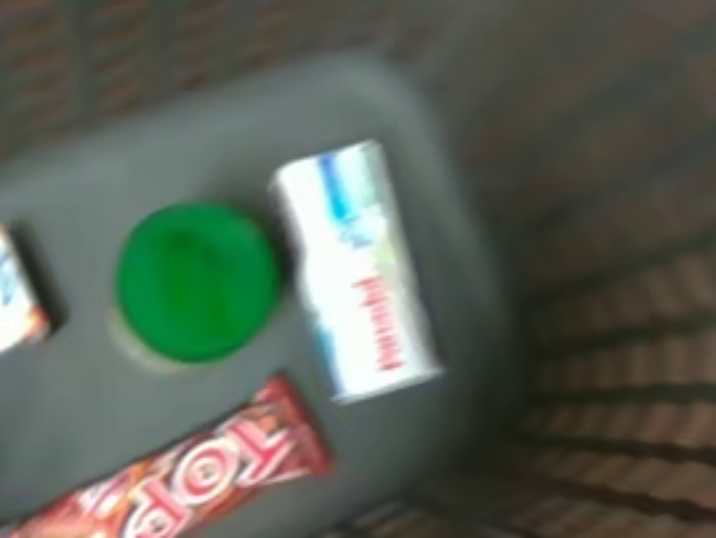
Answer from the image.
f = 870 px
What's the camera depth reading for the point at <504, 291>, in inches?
19.1 inches
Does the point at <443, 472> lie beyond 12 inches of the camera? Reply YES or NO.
YES
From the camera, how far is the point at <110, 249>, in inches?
17.1 inches
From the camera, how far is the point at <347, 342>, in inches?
17.2 inches
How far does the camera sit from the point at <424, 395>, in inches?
18.2 inches
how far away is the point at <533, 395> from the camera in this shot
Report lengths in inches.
18.6 inches
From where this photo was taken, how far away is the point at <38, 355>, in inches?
16.2 inches
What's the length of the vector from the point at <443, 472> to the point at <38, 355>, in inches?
8.3 inches
